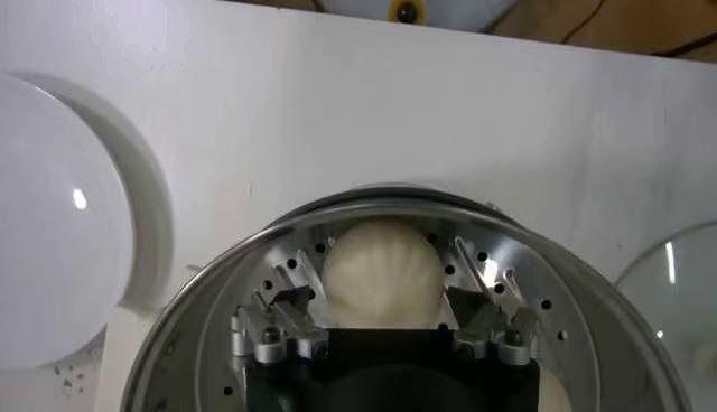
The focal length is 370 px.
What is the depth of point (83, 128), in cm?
37.7
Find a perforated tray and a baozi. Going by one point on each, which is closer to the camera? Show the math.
Perforated tray: at (559, 335), depth ≈ 25.0 cm
Baozi: at (381, 272), depth ≈ 20.4 cm
Comparison: 20.4 < 25.0
Closer: baozi
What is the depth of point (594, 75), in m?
0.373
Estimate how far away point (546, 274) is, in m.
0.241
